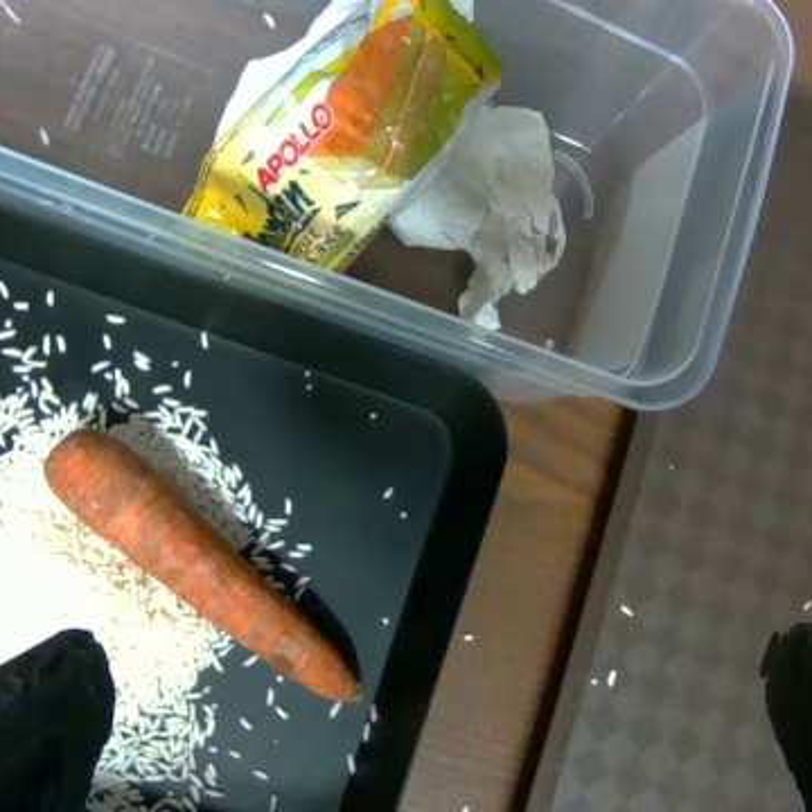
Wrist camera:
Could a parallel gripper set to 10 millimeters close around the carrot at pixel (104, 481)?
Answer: No
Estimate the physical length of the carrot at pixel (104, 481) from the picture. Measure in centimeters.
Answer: 12.6
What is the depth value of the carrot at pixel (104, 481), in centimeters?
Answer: 22.6
